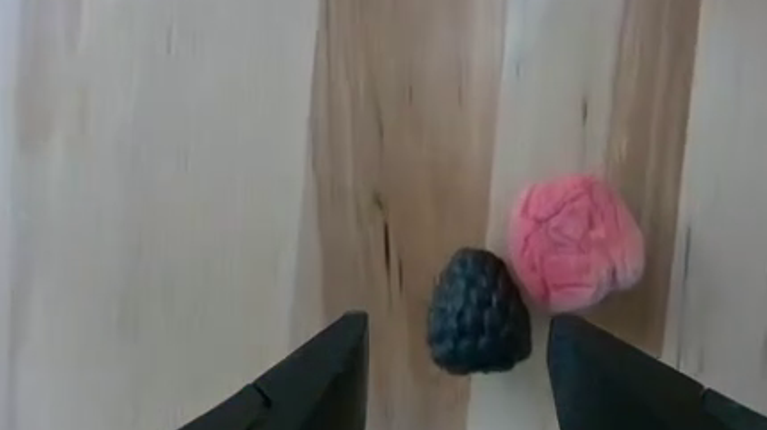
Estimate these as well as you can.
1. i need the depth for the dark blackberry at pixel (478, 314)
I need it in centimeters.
12.0
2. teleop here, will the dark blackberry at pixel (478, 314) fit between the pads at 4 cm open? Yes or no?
yes
